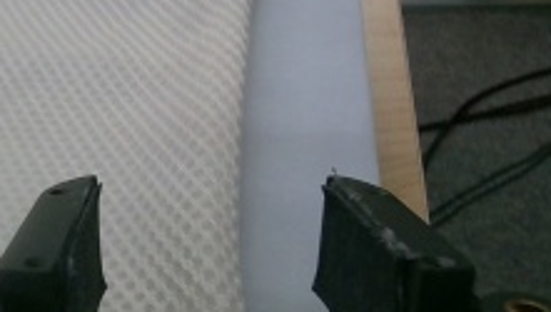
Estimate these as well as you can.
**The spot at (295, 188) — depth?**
15.5 centimeters

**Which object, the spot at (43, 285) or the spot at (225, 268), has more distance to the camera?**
the spot at (225, 268)

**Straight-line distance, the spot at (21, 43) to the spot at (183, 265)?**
11.7 centimeters

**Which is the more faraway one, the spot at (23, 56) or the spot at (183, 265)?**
the spot at (23, 56)

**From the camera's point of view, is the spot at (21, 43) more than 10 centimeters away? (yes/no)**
yes

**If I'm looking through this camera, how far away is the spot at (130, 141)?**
16.5 centimeters

